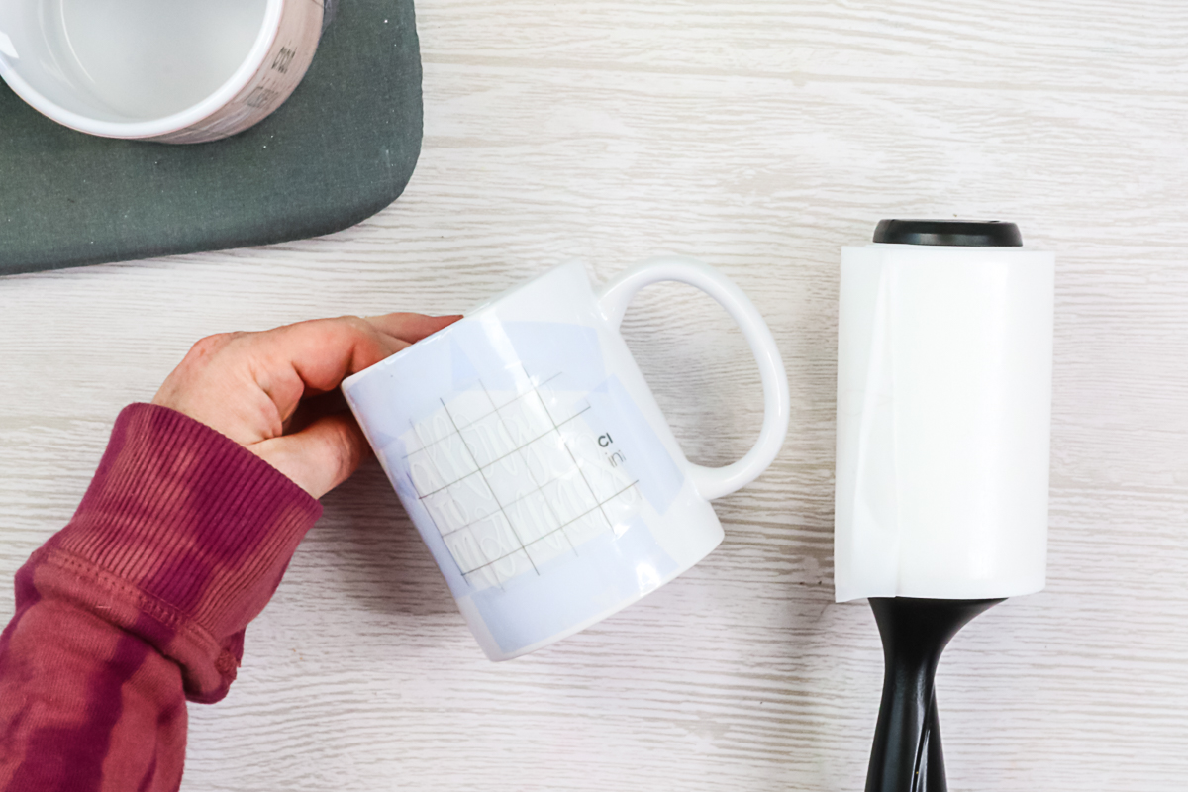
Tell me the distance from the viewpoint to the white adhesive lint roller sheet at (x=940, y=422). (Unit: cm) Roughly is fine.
It's 31 cm away.
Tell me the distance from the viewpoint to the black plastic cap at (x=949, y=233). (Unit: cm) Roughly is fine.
It's 31 cm away.
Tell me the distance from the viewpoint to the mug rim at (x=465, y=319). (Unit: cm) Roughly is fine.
It's 29 cm away.
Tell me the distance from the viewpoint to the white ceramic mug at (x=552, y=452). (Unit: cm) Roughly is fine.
It's 29 cm away.
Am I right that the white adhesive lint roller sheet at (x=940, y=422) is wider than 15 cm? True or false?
false
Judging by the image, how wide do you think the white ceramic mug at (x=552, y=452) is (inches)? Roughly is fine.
My estimate is 5 in.
